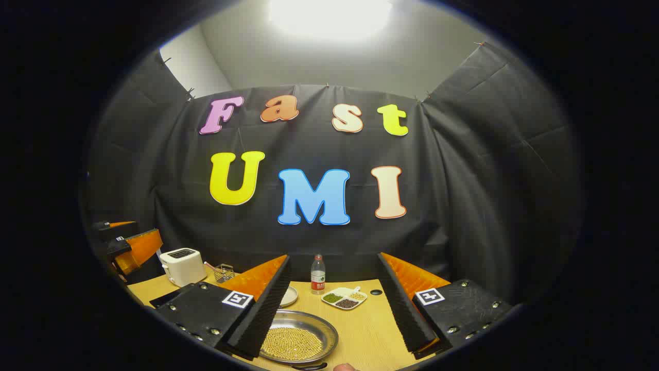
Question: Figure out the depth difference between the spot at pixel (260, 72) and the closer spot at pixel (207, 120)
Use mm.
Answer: From the camera, the spot at pixel (260, 72) is more distant than the spot at pixel (207, 120) by 871mm.

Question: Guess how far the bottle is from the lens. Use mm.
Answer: The bottle sits 610mm from the camera.

